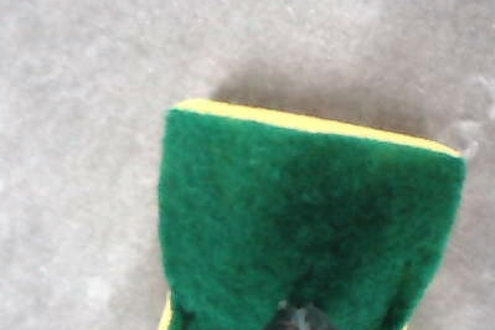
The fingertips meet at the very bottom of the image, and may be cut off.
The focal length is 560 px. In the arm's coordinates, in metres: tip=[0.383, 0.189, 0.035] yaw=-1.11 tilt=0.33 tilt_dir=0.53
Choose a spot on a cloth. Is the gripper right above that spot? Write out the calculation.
Cloth: pixel (313, 210)
Spot straight below the gripper: (298, 301)
Error right in the image ≈ 0.003 m
Error up in the image ≈ 0.026 m
Image right, in the arm's axes = (cos(yaw), sin(yaw)) = (cos(-1.11), sin(-1.11)) = (0.445, -0.896)
Image up, in the arm's axes = (-sin(yaw), cos(yaw)) = (0.896, 0.445)
Move = error right * image right + error up * image up = 0.003 * (0.445, -0.896) + 0.026 * (0.896, 0.445) = (0.025, 0.009) m
New position = tip + move = (0.383, 0.189) + (0.025, 0.009) = (0.408, 0.198) m
Length of the move = sqrt(0.025^2 + 0.009^2) = 0.027 m
Lined up (within 0.02 m)? 0.027 >= 0.02, so no
